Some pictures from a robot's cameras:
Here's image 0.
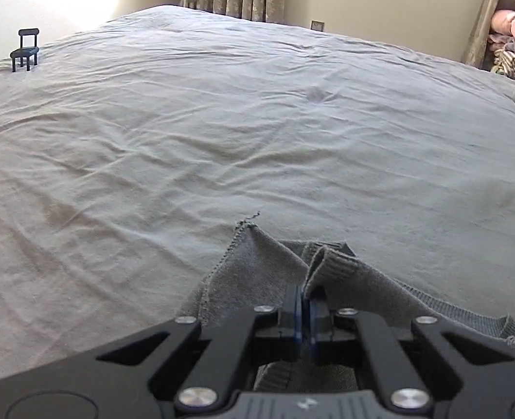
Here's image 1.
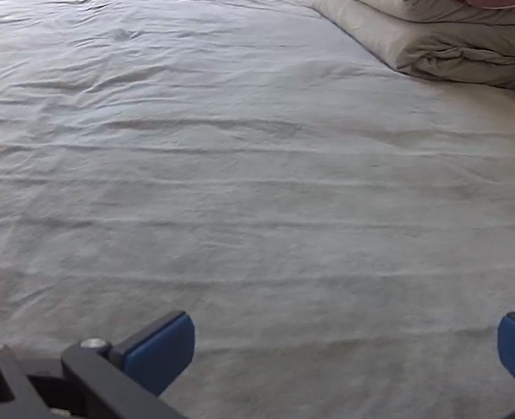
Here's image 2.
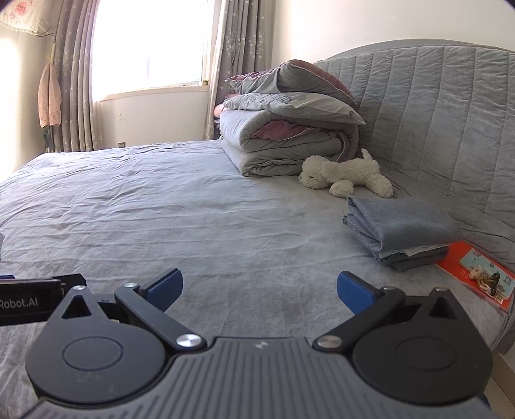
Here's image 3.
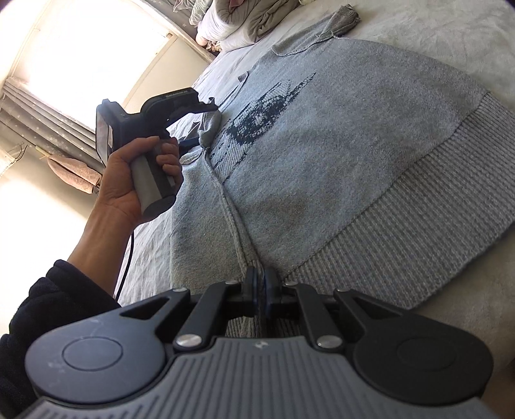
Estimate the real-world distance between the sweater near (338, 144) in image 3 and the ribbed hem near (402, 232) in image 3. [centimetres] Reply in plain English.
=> Straight-line distance, the sweater near (338, 144) in image 3 to the ribbed hem near (402, 232) in image 3: 8.1 centimeters.
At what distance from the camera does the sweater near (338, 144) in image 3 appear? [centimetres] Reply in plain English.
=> The sweater near (338, 144) in image 3 sits 16.0 centimeters from the camera.
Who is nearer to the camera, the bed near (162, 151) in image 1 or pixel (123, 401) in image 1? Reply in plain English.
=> For the bed near (162, 151) in image 1 versus pixel (123, 401) in image 1, closer to the camera is pixel (123, 401) in image 1.
